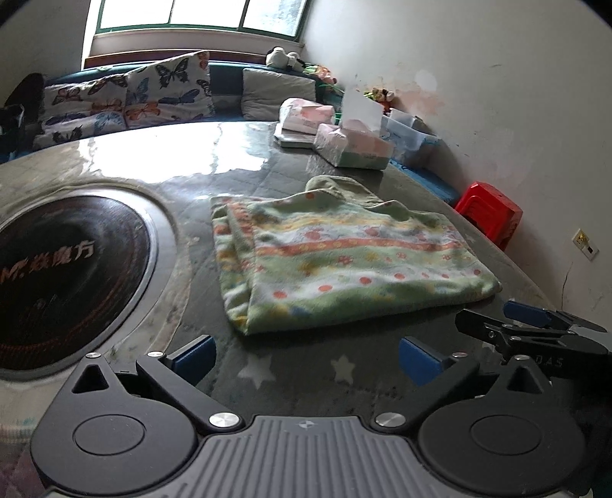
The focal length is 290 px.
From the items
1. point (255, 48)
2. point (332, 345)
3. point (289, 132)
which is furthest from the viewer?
point (255, 48)

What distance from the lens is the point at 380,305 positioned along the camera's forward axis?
8.62 inches

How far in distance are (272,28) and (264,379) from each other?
3.248m

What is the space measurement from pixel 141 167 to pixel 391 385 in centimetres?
39.3

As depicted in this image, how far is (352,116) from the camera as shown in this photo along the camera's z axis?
0.461m

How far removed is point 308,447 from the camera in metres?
0.052

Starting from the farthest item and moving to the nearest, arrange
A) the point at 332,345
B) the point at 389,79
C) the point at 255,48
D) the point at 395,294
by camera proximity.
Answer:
the point at 255,48, the point at 389,79, the point at 395,294, the point at 332,345

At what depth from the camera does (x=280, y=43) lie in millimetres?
2227

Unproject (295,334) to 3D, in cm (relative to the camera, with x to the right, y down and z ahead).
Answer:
(-0.9, 4.7, 20.3)

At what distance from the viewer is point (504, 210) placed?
112.4cm

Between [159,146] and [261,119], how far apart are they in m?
1.575

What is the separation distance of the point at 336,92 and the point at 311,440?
2.534 meters

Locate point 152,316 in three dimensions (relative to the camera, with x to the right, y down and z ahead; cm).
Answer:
(-11.2, 3.3, 18.0)

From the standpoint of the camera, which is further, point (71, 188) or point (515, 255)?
point (515, 255)

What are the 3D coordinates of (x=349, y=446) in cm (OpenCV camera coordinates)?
(0.9, 3.7, 5.1)

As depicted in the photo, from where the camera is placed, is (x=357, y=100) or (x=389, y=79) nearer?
(x=357, y=100)

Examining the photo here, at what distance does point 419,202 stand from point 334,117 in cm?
29.2

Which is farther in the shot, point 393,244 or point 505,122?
point 505,122

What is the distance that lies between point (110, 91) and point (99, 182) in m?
1.554

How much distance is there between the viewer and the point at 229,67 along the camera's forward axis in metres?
1.571

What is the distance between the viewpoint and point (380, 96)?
1776mm

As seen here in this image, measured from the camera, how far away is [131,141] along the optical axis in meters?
0.382

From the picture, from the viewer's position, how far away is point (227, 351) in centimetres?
17.9
